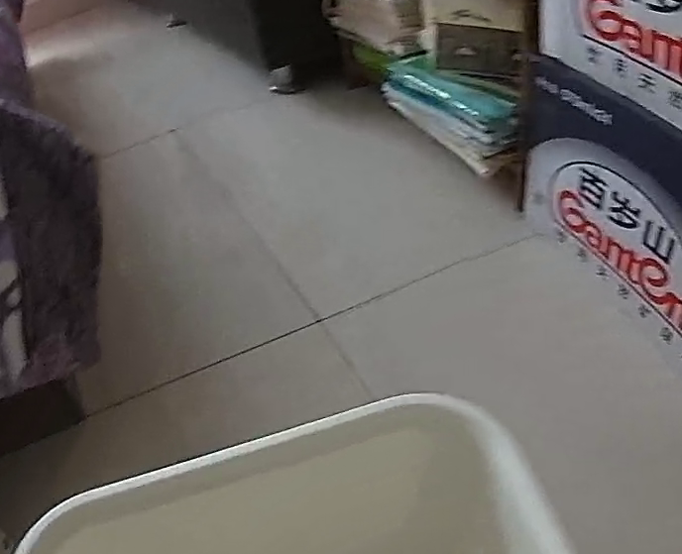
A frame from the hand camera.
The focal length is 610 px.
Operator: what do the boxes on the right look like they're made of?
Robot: They look like printed cardboard.
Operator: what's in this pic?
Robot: An indoor tiled floor with an open pale container in the foreground, stacked Ganten boxes on the right, a pile of books or papers behind them, and purple fabric hanging on the left.
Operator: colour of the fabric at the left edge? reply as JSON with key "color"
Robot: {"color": "purple"}
Operator: Compared with the white bin at (97, 546), is the floor at (298, 252) farther from the camera? Yes or no?
Robot: Yes
Operator: Could you tell me how far apart the white bin at (97, 546) and the floor at (298, 252) really are, in centimeters? Answer in a sentence.
Robot: From the white bin at (97, 546) to the floor at (298, 252) it is 57.2 cm.
